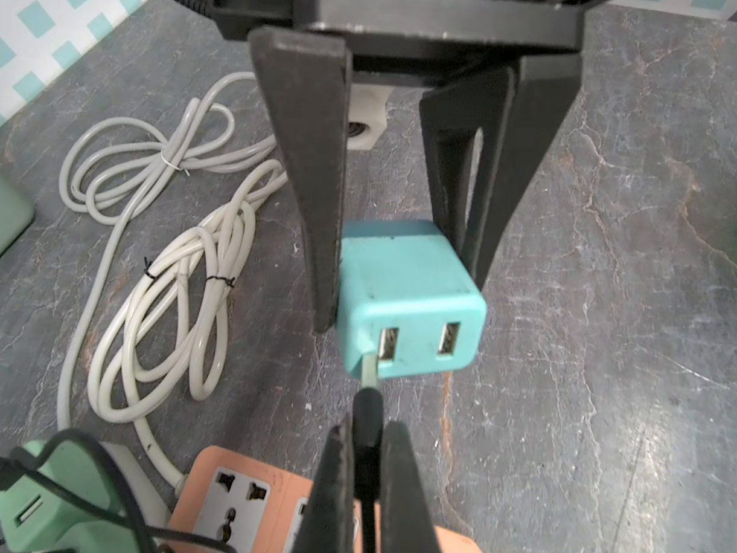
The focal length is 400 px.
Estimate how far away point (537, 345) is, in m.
0.260
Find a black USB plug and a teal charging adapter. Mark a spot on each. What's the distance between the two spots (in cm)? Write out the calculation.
Black USB plug: at (369, 411), depth ~ 9.3 cm
Teal charging adapter: at (410, 304), depth ~ 10.8 cm
Offset across the image ~ 2.3 cm
Depth offset = 10.8 - 9.3 = 1.5 cm
Straight-line distance = sqrt(offset across the image**2 + depth offset**2) = sqrt(2.3**2 + 1.5**2) = 2.7 cm
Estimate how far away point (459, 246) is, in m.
0.138
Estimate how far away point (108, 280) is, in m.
0.330
